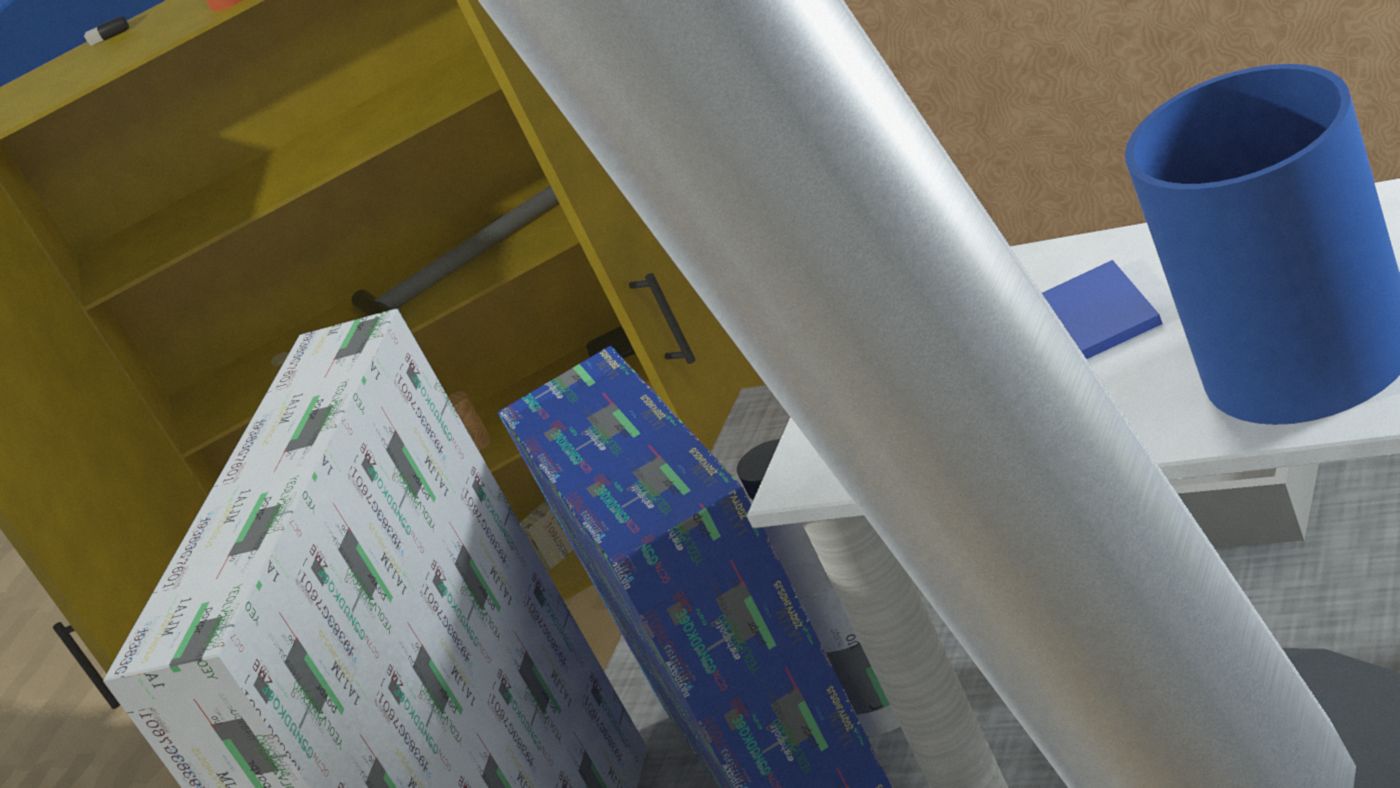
The direct distance between the box located at (366, 604) and the mug located at (1272, 242) works out to 400 mm.
The direct distance between pixel (177, 687) and pixel (35, 259) works out to 1759 mm.
The direct distance between pixel (595, 775) and pixel (857, 35) works out to 605 mm.
The direct distance between pixel (391, 283) and pixel (847, 463) works out to 2294 mm.
The z-distance from the camera to the box located at (366, 604) is 884 mm.
With the mug located at (1272, 242) set to zero depth, pixel (35, 259) sits at 1751 mm.
